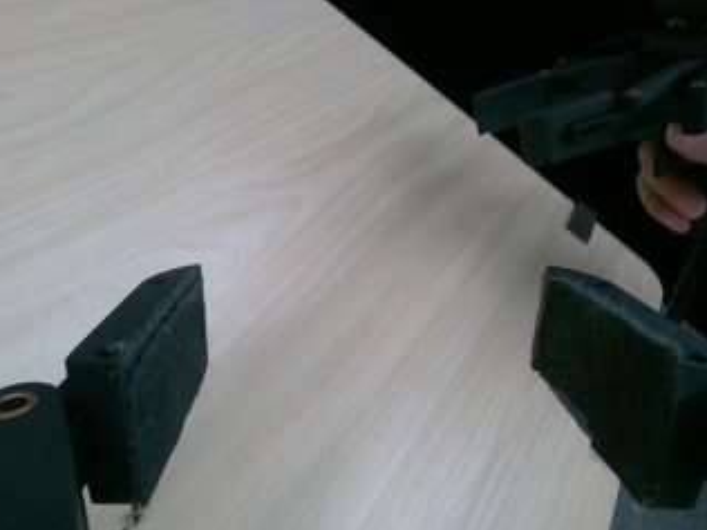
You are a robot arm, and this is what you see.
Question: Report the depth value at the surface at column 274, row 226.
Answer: About 268 mm

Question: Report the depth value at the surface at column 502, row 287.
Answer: About 319 mm

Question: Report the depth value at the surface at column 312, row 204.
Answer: About 290 mm

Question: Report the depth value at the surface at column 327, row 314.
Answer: About 250 mm

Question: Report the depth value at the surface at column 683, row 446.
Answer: About 71 mm

